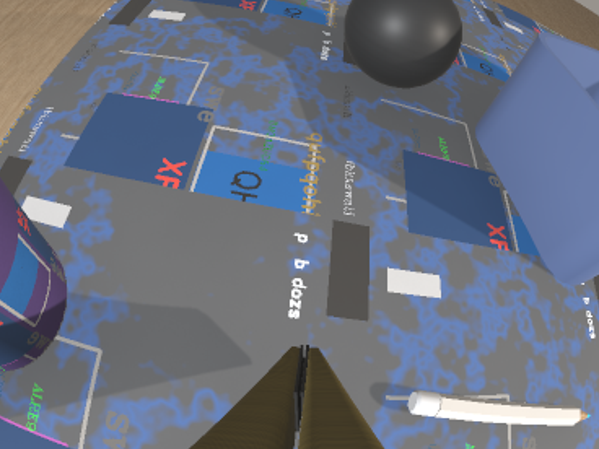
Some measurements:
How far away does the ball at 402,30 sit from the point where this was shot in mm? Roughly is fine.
156 mm
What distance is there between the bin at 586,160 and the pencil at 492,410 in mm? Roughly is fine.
113 mm
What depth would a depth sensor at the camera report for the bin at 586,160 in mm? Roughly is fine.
130 mm
